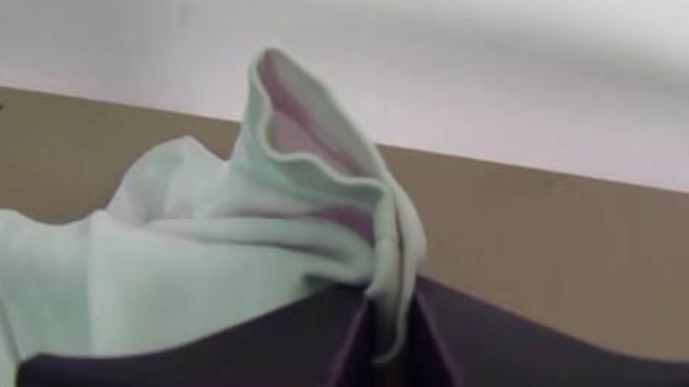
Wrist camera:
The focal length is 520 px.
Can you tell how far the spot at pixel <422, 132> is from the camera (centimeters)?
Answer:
57.9 cm.
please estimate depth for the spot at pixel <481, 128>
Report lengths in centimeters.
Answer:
57.4 cm.
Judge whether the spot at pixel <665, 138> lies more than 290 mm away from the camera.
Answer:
Yep.
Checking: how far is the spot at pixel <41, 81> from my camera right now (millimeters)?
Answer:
499 mm.
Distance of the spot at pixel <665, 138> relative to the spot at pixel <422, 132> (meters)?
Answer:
0.337 m.
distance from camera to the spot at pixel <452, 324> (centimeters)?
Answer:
7.0 cm.
